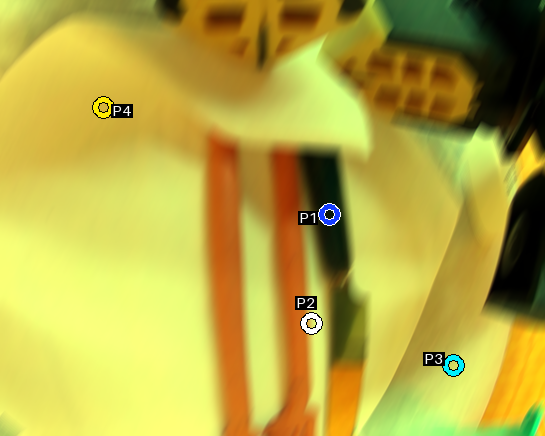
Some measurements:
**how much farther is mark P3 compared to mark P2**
From the viewpoint, mark P3 is farther than mark P2 by approximately 6.9 centimeters.

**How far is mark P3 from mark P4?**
Measured in 3D, the distance from mark P3 to mark P4 is 26.9 centimeters.

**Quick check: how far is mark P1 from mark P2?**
The estimated distance from mark P2 to mark P1 is 3.8 centimeters.

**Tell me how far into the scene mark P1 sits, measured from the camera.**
Relative to the camera, mark P1 sits at a depth of 9.3 centimeters.

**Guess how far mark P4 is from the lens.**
Relative to the camera, mark P4 sits at a depth of 6.6 centimeters.

